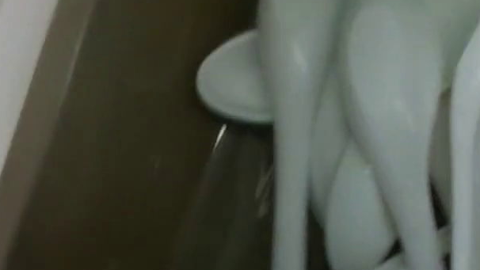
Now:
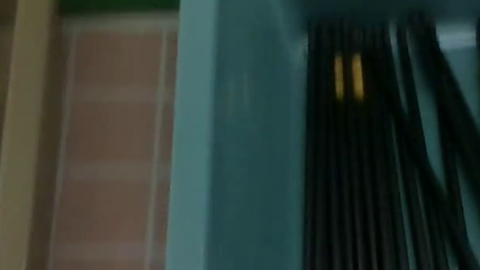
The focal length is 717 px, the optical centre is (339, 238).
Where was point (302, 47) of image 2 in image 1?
out of view
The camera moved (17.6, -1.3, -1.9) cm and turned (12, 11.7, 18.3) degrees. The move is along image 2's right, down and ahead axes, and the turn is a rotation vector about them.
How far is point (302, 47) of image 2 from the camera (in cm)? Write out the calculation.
Match in image 1: out of view, so can't triangulate
Estimated depth ≈ 34.0 cm
